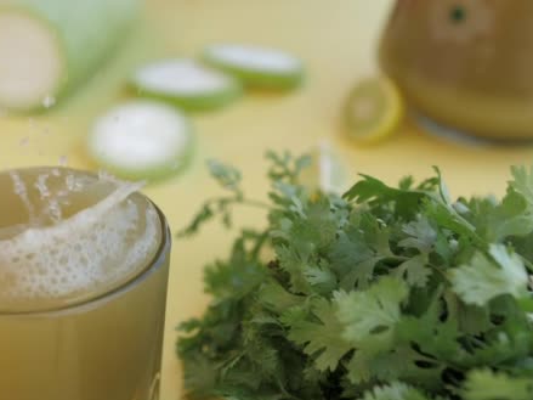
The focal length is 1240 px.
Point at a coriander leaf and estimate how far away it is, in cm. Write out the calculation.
Position in the image: (489, 276)
Edge pixels: (453, 286), (525, 269)
Span in the image = √((525 − 453)² + (286 − 269)²) = 74 px
Physical span ≈ 2.4 cm
Depth = focal length × physical span / span in the image = 1240 × 2.4 / 74 = 40.2 cm
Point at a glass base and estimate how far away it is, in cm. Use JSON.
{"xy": [476, 139], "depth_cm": 68.5}
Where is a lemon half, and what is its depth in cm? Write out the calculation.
Position in the image: (372, 110)
Edge pixels: (353, 140), (391, 80)
Span in the image = √((391 − 353)² + (140 − 80)²) = 71 px
Physical span ≈ 3.9 cm
Depth = focal length × physical span / span in the image = 1240 × 3.9 / 71 = 68.1 cm
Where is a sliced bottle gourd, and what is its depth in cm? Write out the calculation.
Position in the image: (186, 84)
Edge pixels: (132, 77), (241, 93)
Span in the image = √((241 − 132)² + (93 − 77)²) = 110 px
Physical span ≈ 6.5 cm
Depth = focal length × physical span / span in the image = 1240 × 6.5 / 110 = 73.3 cm
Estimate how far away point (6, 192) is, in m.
0.453
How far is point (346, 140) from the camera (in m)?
0.693
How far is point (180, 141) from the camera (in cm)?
66.5
